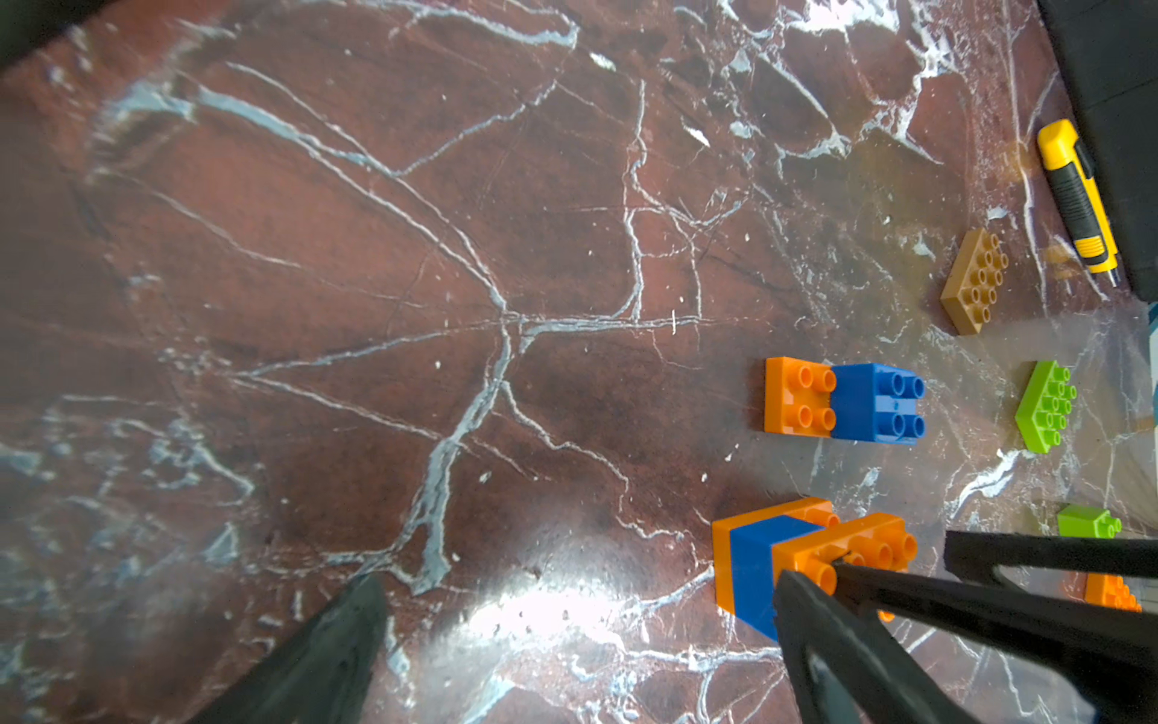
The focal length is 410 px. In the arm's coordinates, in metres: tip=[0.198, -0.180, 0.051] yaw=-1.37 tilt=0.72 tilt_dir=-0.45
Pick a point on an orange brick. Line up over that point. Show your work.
Orange brick: pixel (798, 383)
Spot straight below the gripper: (518, 537)
Gap right in the image ≈ 0.121 m
Gap up in the image ≈ 0.047 m
Image right, in the arm's axes = (cos(yaw), sin(yaw)) = (cos(-1.37), sin(-1.37)) = (0.199, -0.980)
Image up, in the arm's axes = (-sin(yaw), cos(yaw)) = (0.980, 0.199)
Move = gap right × image right + gap up × image up = 0.121 × (0.199, -0.980) + 0.047 × (0.980, 0.199) = (0.070, -0.109) m
New position = tip + move = (0.198, -0.180) + (0.070, -0.109) = (0.268, -0.289) m
Distance to move = √(0.070² + (-0.109)²) = 0.130 m
Already lined up (within 0.02 m)? 0.130 ≥ 0.02, so no
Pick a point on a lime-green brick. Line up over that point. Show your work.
Lime-green brick: pixel (1047, 403)
Spot straight below the gripper: (518, 537)
Gap right in the image ≈ 0.393 m
Gap up in the image ≈ 0.034 m
Image right, in the arm's axes = (cos(yaw), sin(yaw)) = (cos(-1.37), sin(-1.37)) = (0.199, -0.980)
Image up, in the arm's axes = (-sin(yaw), cos(yaw)) = (0.980, 0.199)
Move = gap right × image right + gap up × image up = 0.393 × (0.199, -0.980) + 0.034 × (0.980, 0.199) = (0.112, -0.378) m
New position = tip + move = (0.198, -0.180) + (0.112, -0.378) = (0.310, -0.558) m
Distance to move = √(0.112² + (-0.378)²) = 0.394 m
Already lined up (within 0.02 m)? 0.394 ≥ 0.02, so no
